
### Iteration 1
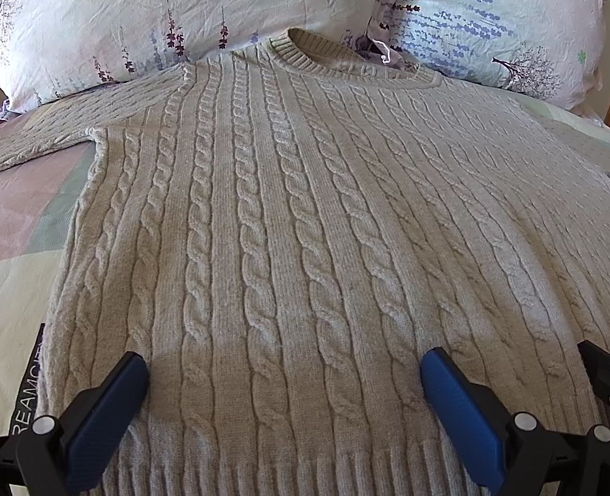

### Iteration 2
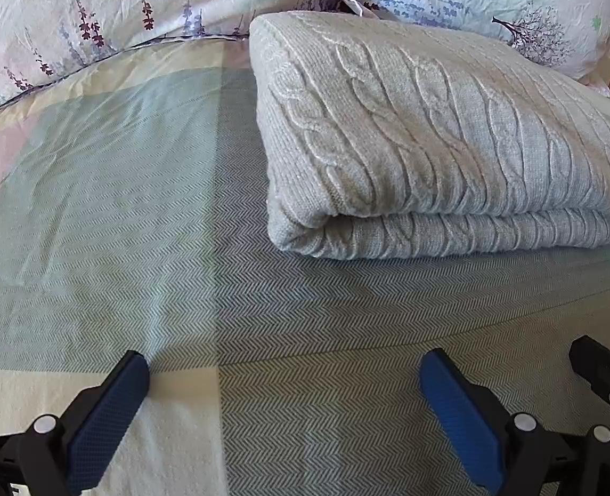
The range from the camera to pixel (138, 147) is 15.2 centimetres.
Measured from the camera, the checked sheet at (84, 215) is 12.6 centimetres away.
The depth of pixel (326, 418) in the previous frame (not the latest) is 9.9 centimetres.
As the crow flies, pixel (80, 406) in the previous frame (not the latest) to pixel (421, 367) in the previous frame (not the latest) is 11.3 centimetres.
